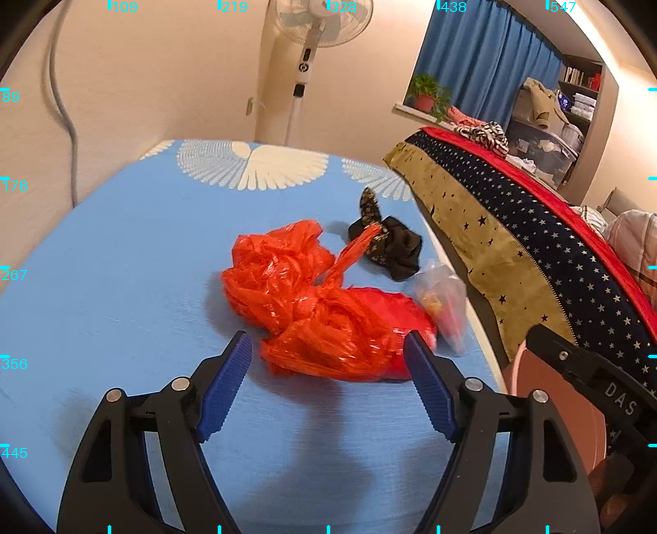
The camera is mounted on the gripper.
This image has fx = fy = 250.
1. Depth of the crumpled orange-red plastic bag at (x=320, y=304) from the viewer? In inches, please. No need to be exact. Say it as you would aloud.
Six inches.
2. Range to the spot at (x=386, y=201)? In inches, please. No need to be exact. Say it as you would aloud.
Thirteen inches.
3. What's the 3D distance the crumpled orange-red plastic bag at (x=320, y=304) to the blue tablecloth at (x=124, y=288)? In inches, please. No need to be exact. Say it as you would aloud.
Six inches.
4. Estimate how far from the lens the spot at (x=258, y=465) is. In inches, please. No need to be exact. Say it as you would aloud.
Four inches.
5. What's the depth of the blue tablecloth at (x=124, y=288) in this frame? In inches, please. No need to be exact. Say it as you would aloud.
Six inches.
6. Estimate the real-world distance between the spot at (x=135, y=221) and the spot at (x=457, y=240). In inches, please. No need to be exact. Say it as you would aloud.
Twenty-five inches.
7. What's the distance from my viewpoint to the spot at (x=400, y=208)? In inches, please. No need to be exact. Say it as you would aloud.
Thirteen inches.
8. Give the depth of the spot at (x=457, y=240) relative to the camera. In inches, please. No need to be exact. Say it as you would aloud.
Twenty-three inches.
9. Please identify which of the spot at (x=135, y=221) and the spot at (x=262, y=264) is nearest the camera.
The spot at (x=262, y=264).
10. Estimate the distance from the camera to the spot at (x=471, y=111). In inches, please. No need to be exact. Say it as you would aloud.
Sixty-five inches.
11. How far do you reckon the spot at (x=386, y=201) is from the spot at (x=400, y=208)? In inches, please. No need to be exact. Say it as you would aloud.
One inch.
